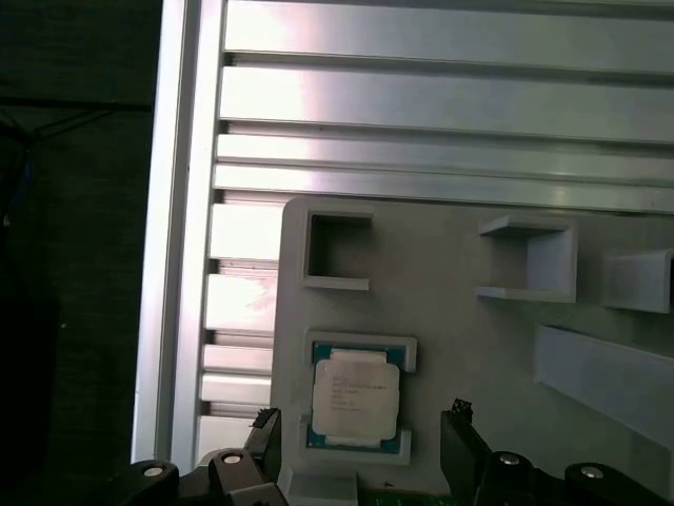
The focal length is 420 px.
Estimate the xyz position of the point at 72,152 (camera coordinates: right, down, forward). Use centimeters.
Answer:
(-70.6, -28.5, 110.6)

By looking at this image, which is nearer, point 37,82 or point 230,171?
point 230,171

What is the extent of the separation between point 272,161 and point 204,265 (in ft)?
0.23

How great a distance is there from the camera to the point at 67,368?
1081 millimetres

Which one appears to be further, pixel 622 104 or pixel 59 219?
pixel 59 219

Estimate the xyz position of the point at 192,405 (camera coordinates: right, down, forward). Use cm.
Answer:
(-8.1, 8.2, 23.3)

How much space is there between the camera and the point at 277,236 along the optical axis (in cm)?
23.5

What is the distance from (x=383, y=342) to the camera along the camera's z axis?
21.4 cm

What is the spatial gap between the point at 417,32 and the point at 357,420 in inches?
8.47

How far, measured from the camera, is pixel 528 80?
23.7 centimetres

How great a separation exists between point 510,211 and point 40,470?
1343 millimetres

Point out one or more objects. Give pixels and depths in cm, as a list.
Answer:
- cpu (356, 396): 20.9 cm

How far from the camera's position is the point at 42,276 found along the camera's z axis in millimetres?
1096

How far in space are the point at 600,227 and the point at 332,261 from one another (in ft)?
0.49

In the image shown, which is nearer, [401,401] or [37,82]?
[401,401]

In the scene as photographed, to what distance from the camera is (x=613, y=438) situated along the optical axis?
0.22 meters

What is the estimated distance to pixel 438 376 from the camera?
22.4 centimetres

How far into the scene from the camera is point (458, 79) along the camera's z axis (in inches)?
9.27
